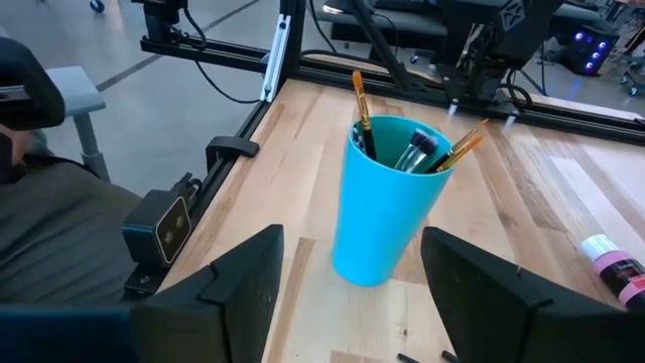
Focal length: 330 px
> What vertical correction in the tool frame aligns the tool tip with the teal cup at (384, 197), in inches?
down by 1.2 inches
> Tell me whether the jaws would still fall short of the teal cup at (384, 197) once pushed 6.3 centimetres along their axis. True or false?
true
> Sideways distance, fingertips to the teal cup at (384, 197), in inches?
right by 1.2 inches
